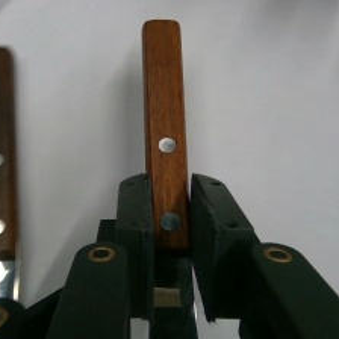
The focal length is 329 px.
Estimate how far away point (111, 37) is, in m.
0.168
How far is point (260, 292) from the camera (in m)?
0.063
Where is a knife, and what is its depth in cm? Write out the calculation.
Pixel: (164, 127)
Edge pixels: (146, 137), (186, 135)
Size in pixels = sqrt((186 - 146)**2 + (137 - 135)**2) = 40 px
Physical size ~ 1.2 cm
Depth = focal length * physical size / size in pixels = 329 * 1.2 / 40 = 9.9 cm
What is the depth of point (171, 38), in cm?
11.2
